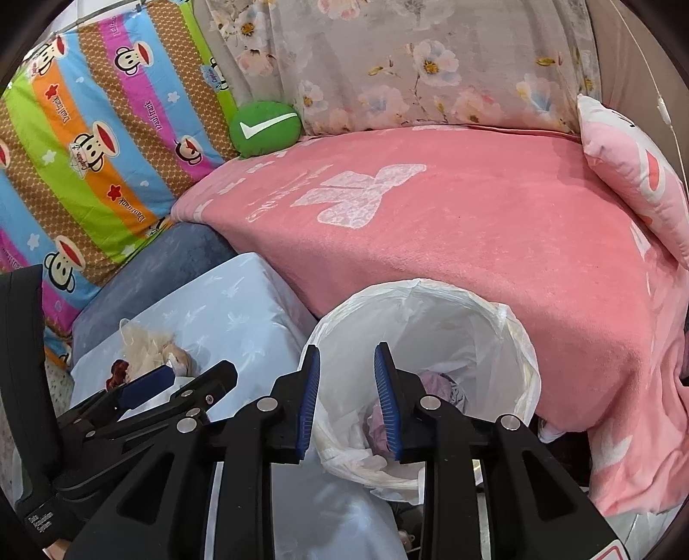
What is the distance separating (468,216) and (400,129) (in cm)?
62.2

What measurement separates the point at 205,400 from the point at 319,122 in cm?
121.7

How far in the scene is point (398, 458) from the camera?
0.226ft

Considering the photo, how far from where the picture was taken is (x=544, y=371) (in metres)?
0.265

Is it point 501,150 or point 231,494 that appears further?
point 501,150

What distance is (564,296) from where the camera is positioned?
0.228 meters

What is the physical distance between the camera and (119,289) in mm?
691

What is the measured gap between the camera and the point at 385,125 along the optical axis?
88.1cm

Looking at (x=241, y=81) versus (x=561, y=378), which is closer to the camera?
(x=561, y=378)

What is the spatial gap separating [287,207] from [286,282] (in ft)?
0.551

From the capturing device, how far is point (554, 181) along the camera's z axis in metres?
0.364

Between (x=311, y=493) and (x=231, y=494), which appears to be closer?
(x=231, y=494)

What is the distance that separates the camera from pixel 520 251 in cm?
28.7

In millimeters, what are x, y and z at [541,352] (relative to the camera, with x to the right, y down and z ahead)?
(240, 77, 256)

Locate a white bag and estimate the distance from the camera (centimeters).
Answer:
(435, 302), 33.1 centimeters

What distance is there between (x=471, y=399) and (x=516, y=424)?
356mm

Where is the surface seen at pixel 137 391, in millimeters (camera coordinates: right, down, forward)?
(-155, 75, 141)

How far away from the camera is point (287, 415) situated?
0.079m
